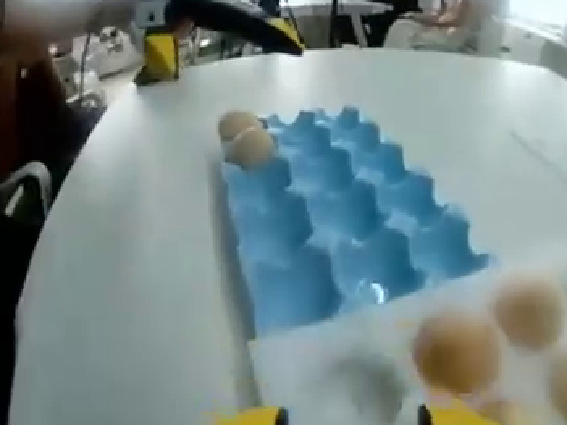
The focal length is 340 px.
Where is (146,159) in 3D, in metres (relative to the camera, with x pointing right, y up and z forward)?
(-0.158, 0.062, 0.362)

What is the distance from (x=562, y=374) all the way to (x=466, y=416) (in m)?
0.081

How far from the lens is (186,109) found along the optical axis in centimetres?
46.8

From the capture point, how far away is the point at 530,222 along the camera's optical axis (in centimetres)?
23.6

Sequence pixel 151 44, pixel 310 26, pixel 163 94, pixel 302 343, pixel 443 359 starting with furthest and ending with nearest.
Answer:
pixel 310 26
pixel 163 94
pixel 151 44
pixel 302 343
pixel 443 359

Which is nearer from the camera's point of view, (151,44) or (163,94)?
(151,44)

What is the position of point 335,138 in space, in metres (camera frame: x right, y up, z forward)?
(0.044, 0.067, 0.296)

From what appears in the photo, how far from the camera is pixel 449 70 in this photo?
1.988ft

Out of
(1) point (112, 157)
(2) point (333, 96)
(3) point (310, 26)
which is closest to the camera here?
(1) point (112, 157)

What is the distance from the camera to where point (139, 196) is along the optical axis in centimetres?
30.6

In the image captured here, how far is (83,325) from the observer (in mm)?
197

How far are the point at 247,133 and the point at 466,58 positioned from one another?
733 millimetres

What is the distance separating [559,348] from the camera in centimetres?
11.7

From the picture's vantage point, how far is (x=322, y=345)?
14.4cm

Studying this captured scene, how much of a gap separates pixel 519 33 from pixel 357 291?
3.718m

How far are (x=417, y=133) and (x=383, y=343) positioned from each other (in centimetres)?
29.1

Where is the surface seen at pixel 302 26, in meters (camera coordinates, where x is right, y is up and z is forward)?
(0.072, 1.257, 2.049)

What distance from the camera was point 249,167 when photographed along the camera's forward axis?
0.256 m

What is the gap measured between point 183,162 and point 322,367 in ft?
0.884

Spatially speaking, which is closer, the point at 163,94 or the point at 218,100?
the point at 218,100

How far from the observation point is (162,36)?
0.244 metres

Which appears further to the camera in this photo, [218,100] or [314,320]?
[218,100]

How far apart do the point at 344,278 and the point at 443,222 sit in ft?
0.274
